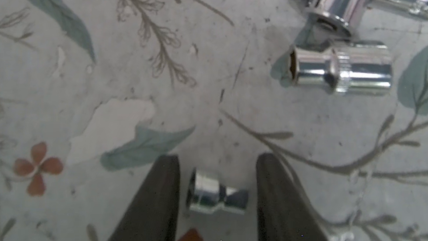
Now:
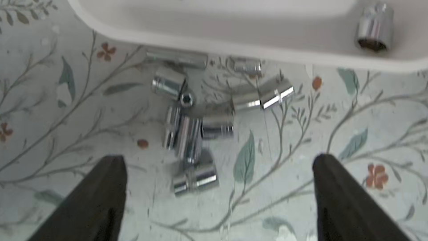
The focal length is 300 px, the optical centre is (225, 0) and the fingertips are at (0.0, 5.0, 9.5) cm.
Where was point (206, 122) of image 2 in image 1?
out of view
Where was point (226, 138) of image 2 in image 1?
[409, 16]
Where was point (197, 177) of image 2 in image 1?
[350, 64]
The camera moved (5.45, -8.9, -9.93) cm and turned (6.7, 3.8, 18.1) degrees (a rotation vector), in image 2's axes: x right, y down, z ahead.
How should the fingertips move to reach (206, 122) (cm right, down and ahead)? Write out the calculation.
In image 1: out of view, so can't triangulate
Estimated depth ≈ 20.5 cm
Right of the camera ≈ -1.3 cm
Down from the camera ≈ 7.8 cm
From the fingertips = (right, down, depth) - fingertips = (-1.3, 7.8, 20.5) - (0.0, 5.0, 9.5) = (-1.3, 2.8, 11.0) cm
Would closing now pinch that exact spot? no
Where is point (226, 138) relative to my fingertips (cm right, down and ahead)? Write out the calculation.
In image 1: (409, 16)
Lens distortion: small
With the camera's turn undone = (409, 16) rotated by (-6.7, -3.8, -18.1) degrees = (385, -4)
Shift in x = 385 - 226 = 159 px
Pixels from centre = 385 - 225 = 160 px
Depth = (focal length * move right - pixels from centre * move ahead) / shift = (300 * 5.45 - 160 * (-9.93)) / 159 = (1635 - (-1588.8)) / 159 = 3223.8 / 159 = 20.3 cm
Right of the camera ≈ 0.1 cm
Down from the camera ≈ 8.7 cm
From the fingertips = (right, down, depth) - fingertips = (0.1, 8.7, 20.3) - (0.0, 5.0, 9.5) = (0.1, 3.7, 10.8) cm
Would closing now pinch that exact spot? no
